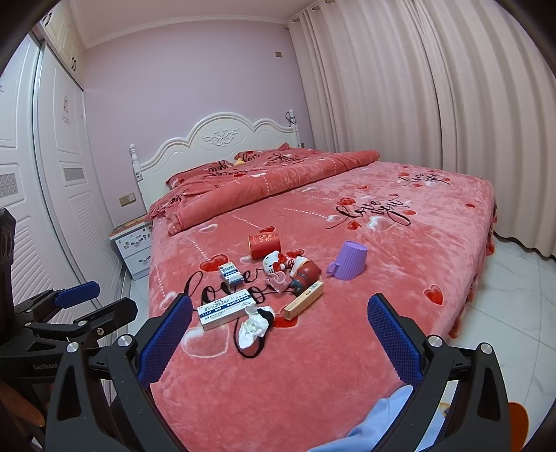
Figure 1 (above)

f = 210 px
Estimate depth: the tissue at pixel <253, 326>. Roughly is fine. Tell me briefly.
I'd say 0.3 m.

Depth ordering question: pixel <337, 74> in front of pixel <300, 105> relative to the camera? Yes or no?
yes

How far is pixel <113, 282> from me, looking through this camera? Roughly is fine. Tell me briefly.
The camera is 1.3 m from pixel <113, 282>.

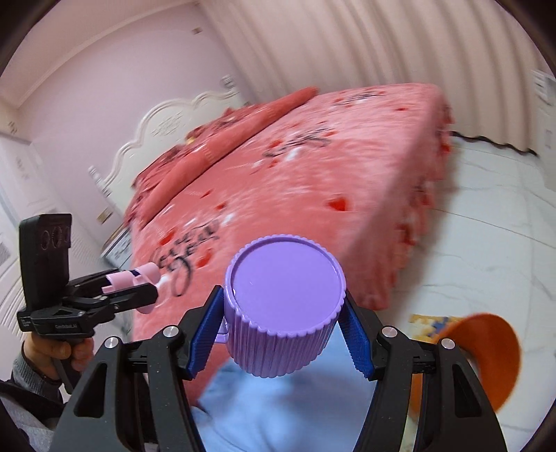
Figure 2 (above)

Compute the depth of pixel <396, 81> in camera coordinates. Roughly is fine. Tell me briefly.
Roughly 1.1 m.

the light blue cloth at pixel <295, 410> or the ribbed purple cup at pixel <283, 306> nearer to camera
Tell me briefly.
Closer: the ribbed purple cup

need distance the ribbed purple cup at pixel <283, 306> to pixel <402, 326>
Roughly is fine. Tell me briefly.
Estimated: 0.7 m.

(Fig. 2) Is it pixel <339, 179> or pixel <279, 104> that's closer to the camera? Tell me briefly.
It's pixel <339, 179>.

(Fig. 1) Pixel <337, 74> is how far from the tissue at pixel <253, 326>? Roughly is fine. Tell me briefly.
About 2.5 m, straight-line.

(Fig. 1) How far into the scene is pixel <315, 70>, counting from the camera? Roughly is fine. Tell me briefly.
Close to 1.9 m.

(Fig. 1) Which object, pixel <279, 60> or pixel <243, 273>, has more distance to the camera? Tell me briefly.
The more distant is pixel <279, 60>.

